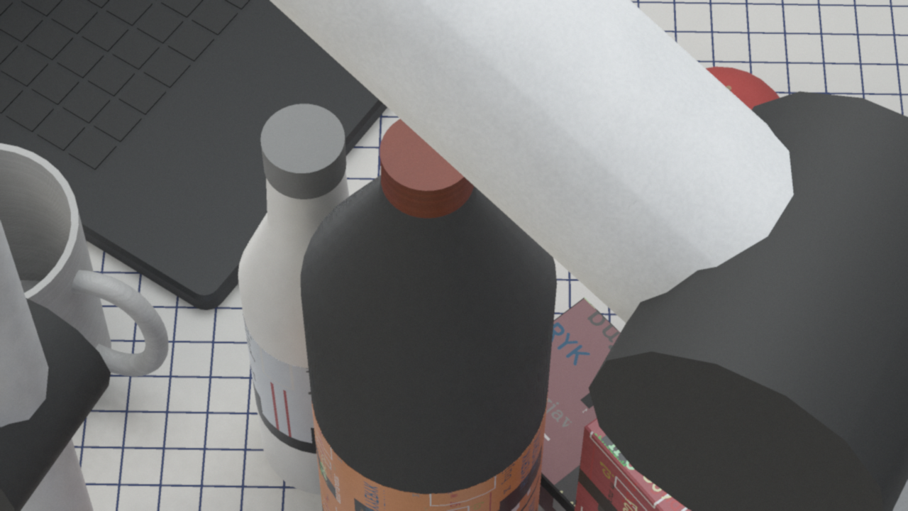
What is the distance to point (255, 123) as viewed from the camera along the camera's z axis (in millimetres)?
1084

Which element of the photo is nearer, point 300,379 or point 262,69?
point 300,379

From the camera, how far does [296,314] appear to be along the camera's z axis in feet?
2.857

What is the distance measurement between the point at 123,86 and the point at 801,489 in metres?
0.749

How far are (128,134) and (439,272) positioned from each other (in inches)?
14.97

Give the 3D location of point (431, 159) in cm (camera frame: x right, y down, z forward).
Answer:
(-0.7, -3.0, 71.4)

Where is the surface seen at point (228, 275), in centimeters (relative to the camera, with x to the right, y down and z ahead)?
(-10.3, 0.9, 104.0)

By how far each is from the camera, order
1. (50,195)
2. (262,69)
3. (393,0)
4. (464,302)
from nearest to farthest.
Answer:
(393,0)
(464,302)
(50,195)
(262,69)

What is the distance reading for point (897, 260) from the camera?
1.255 feet

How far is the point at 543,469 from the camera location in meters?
0.969

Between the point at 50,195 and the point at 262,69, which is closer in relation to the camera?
the point at 50,195

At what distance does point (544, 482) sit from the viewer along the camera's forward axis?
0.971 m

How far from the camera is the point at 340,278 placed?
0.756m

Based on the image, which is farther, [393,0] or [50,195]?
[50,195]

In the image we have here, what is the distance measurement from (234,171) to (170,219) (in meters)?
0.039

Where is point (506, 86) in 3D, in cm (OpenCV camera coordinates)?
(0.9, -2.8, 38.4)

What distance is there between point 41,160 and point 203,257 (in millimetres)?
116

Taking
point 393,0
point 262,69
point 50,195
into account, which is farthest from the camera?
point 262,69

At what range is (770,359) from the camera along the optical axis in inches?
14.55

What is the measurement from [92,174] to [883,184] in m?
0.723

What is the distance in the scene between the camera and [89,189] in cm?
106.4

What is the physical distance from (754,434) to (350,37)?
96mm

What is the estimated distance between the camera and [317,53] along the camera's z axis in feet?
3.627
